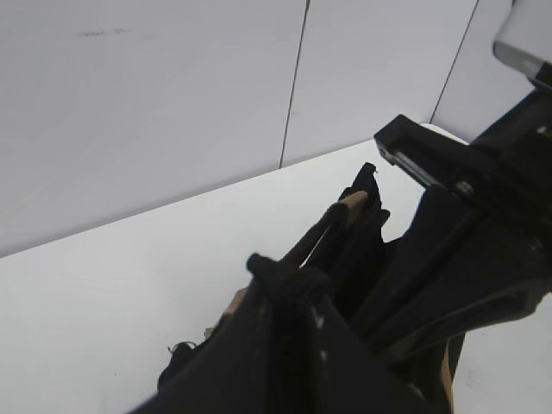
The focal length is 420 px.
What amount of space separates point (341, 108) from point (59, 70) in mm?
396

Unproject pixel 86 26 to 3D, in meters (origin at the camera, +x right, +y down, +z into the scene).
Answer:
(-0.168, -0.148, 0.374)

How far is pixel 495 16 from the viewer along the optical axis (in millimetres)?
694

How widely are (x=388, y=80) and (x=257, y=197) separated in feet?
0.990

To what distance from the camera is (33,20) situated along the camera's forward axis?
347 millimetres

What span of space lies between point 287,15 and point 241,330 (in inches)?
18.59

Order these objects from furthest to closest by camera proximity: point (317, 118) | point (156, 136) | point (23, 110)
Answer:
point (317, 118) → point (156, 136) → point (23, 110)

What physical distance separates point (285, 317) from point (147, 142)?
0.424 m

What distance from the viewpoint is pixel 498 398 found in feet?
1.245

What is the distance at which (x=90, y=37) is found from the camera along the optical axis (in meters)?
0.383

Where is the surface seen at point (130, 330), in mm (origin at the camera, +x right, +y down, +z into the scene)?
(-140, 128, 403)

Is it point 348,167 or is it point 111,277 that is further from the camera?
point 348,167

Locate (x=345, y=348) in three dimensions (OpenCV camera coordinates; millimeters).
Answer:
(13, 29, 81)

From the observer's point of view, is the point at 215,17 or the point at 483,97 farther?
the point at 483,97

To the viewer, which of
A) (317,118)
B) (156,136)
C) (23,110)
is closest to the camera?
(23,110)

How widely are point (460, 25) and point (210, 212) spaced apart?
52.5cm

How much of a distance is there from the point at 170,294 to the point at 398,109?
1.680 feet

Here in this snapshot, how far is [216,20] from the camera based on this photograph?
444 millimetres

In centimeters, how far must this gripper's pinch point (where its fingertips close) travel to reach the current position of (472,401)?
34.1

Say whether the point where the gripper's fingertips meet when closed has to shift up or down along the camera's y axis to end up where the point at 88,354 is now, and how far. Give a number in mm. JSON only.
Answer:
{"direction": "down", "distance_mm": 110}

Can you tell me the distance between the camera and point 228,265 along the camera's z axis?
471mm

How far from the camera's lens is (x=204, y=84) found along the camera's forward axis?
48.2 cm

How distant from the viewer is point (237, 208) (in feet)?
1.793

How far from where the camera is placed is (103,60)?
15.78 inches

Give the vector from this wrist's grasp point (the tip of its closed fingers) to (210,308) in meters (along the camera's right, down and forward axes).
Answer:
(-0.070, 0.081, 0.306)

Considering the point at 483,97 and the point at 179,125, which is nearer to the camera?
the point at 179,125

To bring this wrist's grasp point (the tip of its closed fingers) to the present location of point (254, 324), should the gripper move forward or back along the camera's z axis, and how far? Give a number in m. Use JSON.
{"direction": "back", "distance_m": 0.032}
